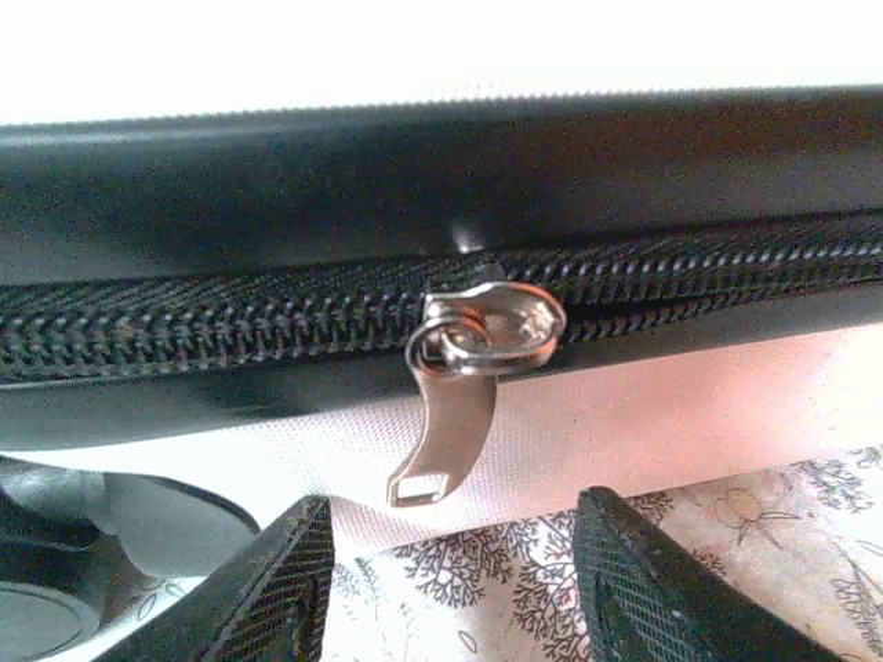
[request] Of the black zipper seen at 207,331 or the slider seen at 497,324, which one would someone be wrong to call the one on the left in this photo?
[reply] The slider
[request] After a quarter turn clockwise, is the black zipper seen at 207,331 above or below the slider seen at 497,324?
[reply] Above
